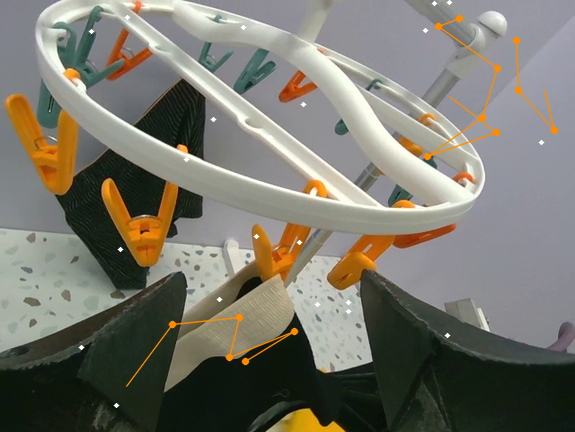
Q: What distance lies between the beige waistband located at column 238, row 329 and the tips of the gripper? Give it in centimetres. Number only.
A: 8.5
